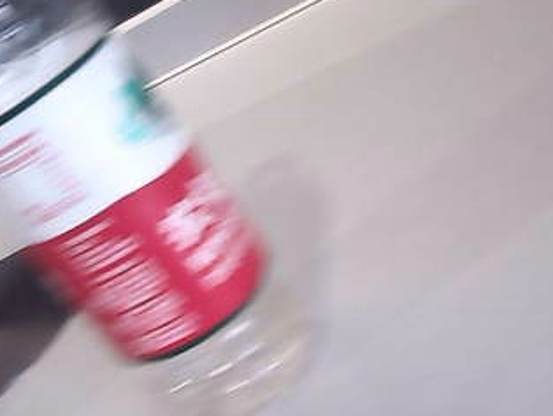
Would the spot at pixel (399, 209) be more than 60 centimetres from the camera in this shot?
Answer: no
